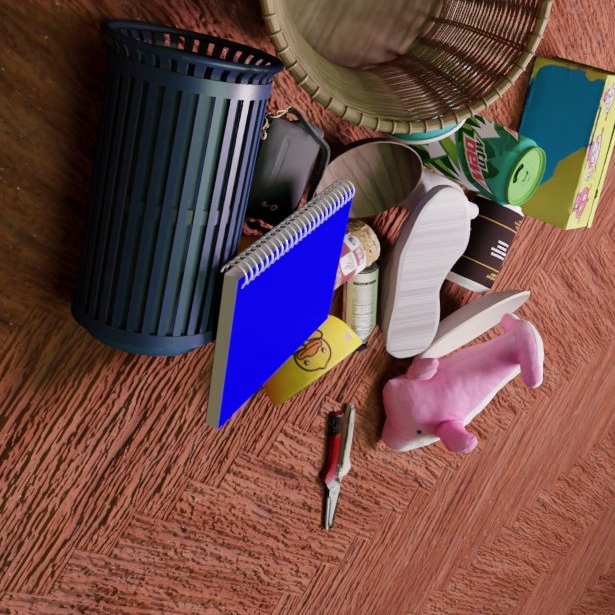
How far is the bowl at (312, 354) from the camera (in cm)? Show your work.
Opposite edges: (348, 326), (274, 404)
True span: about 11.8 cm
Span in pixels = sqrt((348 - 274)^2 + (404 - 326)^2) = 108 px
Focal length: about 920 px
Depth = focal length * true span / span in pixels = 920 * 11.8 / 108 = 100.5 cm
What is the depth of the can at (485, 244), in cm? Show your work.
Opposite edges: (500, 204), (469, 290)
True span: about 12.4 cm
Span in pixels = sqrt((500 - 469)^2 + (290 - 204)^2) = 91 px
Depth = focal length * true span / span in pixels = 920 * 12.4 / 91 = 125.4 cm
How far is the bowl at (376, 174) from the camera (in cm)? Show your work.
Opposite edges: (320, 179), (420, 179)
True span: about 10.8 cm
Span in pixels = 420 - 320 = 100 px
Depth = focal length * true span / span in pixels = 920 * 10.8 / 100 = 99.4 cm
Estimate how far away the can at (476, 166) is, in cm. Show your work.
Opposite edges: (408, 142), (527, 201)
True span: about 15.6 cm
Span in pixels = sqrt((527 - 408)^2 + (201 - 142)^2) = 133 px
Depth = focal length * true span / span in pixels = 920 * 15.6 / 133 = 107.9 cm
